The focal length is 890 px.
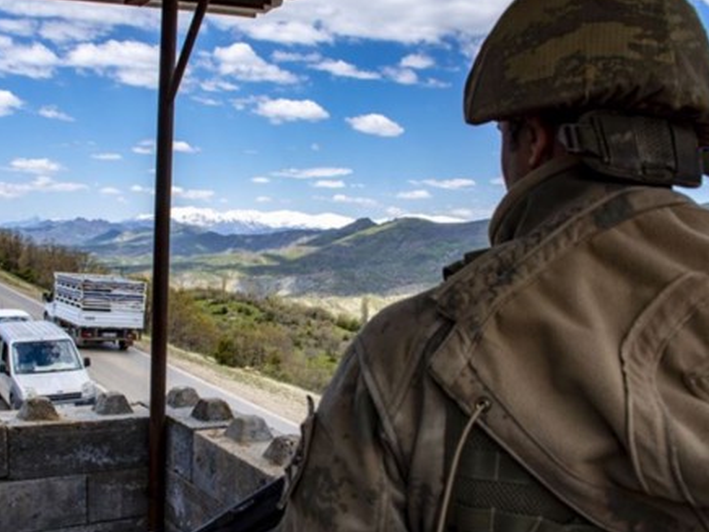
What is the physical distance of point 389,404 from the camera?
1.03 meters

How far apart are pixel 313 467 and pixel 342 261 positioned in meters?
12.8

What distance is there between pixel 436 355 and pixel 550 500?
200 millimetres

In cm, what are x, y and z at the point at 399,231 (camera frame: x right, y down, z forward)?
(50, -38, 1005)

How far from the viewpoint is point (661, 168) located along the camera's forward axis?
1.11 metres

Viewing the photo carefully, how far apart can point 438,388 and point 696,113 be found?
0.49 m

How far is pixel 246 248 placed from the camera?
72.7 ft

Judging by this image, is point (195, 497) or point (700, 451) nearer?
point (700, 451)

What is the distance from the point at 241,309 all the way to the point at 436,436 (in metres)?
22.7

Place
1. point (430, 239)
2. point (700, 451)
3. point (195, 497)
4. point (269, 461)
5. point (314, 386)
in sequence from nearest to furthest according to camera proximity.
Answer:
1. point (700, 451)
2. point (269, 461)
3. point (195, 497)
4. point (430, 239)
5. point (314, 386)

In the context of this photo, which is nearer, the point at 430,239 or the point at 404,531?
the point at 404,531

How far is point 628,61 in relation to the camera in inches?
43.1

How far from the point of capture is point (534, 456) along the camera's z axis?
0.99 metres

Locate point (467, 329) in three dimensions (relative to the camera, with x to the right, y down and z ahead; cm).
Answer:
(13, 7, 102)

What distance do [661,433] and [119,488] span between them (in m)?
3.62

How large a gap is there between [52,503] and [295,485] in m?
3.28

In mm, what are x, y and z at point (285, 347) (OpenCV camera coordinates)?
(-1580, 1857, 20237)

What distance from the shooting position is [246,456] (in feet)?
10.7

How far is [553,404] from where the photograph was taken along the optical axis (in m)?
0.99

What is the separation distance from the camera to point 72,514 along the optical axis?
4056 mm

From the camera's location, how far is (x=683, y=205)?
1.10m

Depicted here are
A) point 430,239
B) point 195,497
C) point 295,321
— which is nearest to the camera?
point 195,497

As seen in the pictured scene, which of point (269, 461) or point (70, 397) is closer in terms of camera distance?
point (269, 461)
